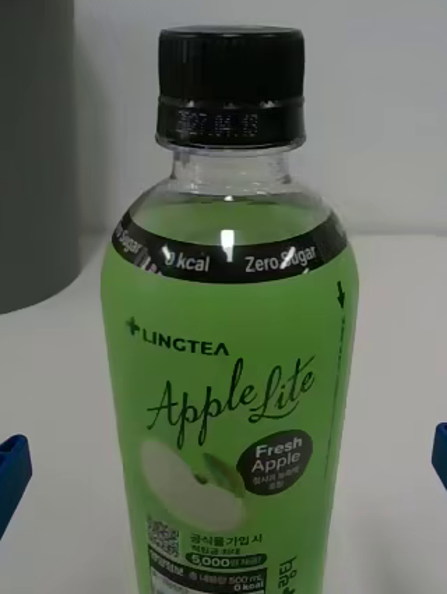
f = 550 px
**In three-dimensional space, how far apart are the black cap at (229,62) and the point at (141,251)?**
4.0 cm

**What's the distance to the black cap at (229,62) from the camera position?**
9.6 cm

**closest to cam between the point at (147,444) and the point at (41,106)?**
the point at (147,444)

